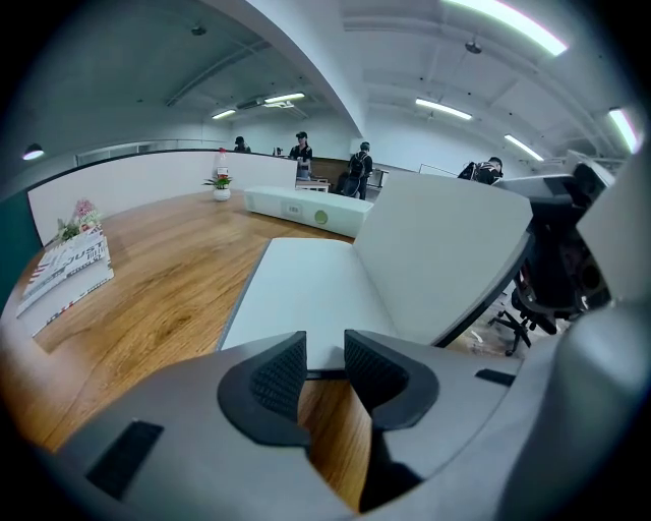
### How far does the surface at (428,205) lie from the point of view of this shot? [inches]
5.4 inches

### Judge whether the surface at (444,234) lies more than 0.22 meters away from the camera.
no

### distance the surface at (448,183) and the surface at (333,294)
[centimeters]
16.7 centimeters

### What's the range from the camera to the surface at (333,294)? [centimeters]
16.1 centimeters

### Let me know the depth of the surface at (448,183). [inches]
4.8 inches

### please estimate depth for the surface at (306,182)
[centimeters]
206.9 centimeters

